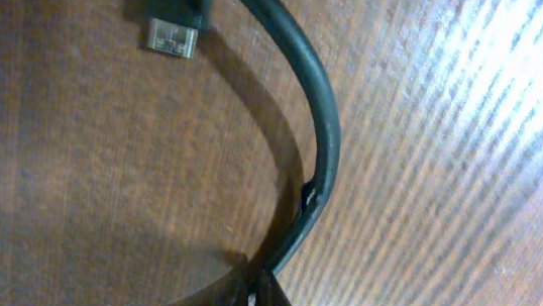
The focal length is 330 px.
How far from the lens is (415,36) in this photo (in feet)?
0.280

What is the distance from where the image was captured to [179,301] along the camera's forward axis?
104mm

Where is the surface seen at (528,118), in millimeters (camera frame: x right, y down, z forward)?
(70, -9, 93)

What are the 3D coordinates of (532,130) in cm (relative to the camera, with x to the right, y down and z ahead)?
(7.2, -0.6, 9.4)

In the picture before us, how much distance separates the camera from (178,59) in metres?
0.084

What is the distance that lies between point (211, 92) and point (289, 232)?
0.151ft

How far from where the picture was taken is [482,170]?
9.7 centimetres

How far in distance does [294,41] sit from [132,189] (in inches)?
2.38

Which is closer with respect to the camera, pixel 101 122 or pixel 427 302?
pixel 101 122

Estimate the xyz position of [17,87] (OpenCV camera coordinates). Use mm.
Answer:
(-67, -17, 83)

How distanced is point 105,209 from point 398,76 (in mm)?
91

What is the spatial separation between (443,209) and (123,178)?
0.311 feet

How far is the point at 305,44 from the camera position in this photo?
0.256 feet

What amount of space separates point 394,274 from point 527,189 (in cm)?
4.6

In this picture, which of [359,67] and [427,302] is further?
[427,302]

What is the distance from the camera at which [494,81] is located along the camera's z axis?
9.0cm

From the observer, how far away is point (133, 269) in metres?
0.100

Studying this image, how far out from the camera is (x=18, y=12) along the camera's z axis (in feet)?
0.258

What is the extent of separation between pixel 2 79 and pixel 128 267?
6.4 centimetres

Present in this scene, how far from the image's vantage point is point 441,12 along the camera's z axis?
3.31 inches
